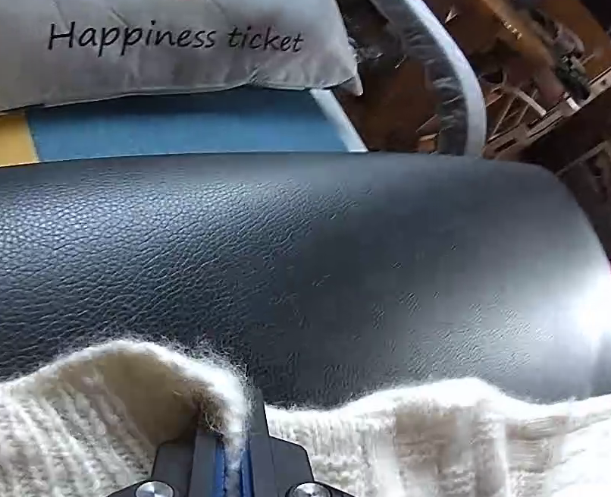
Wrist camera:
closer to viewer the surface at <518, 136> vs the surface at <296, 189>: The surface at <296, 189>
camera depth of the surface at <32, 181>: 12.3 centimeters
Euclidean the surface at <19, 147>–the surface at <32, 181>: 23.9 centimeters
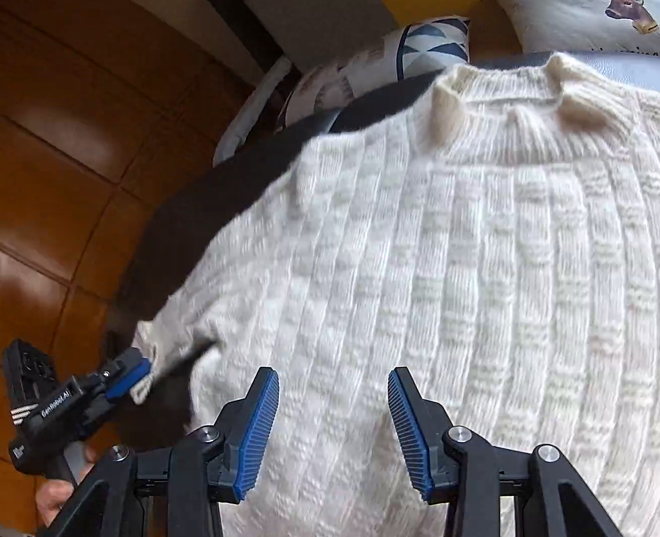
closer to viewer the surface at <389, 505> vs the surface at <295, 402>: The surface at <389, 505>
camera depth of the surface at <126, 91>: 90.2 centimeters
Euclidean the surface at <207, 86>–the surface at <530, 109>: 143.0 centimeters
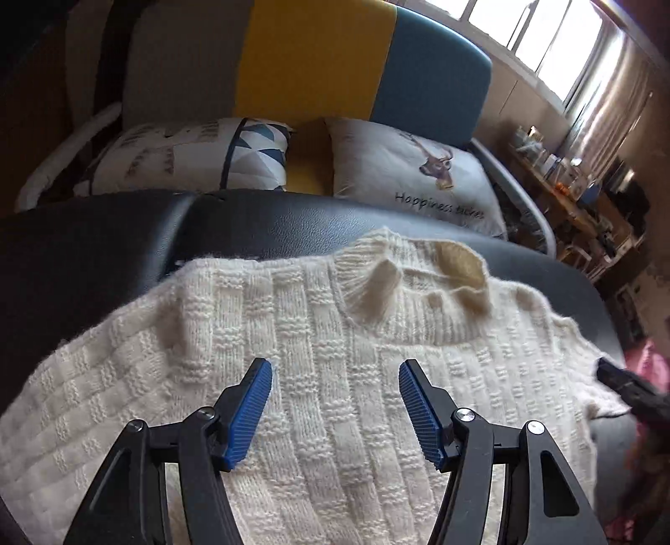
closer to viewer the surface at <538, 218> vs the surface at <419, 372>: The surface at <419, 372>
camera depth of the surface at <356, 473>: 11.1 centimeters
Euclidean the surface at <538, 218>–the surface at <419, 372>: 67.1 centimeters
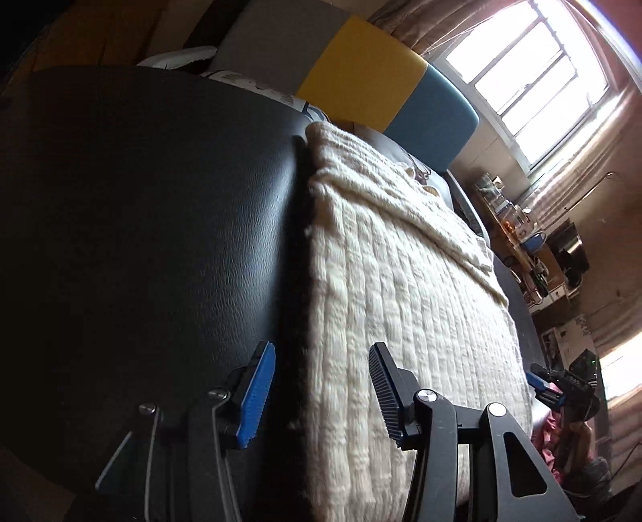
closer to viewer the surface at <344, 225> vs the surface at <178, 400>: The surface at <178, 400>
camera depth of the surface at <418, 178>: 79.5 centimeters
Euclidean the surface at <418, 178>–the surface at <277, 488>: 93.0 centimeters
